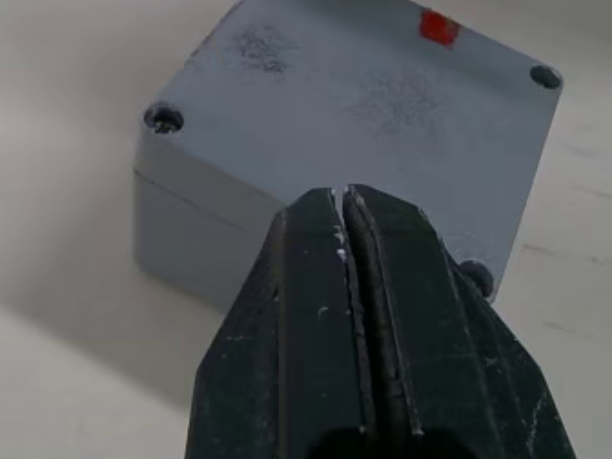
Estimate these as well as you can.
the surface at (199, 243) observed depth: 14.9 centimetres
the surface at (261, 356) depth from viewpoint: 6.6 centimetres
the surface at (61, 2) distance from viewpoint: 20.5 centimetres
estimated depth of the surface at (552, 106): 15.7 centimetres
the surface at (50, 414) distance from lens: 14.8 centimetres
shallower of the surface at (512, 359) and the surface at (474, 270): the surface at (512, 359)
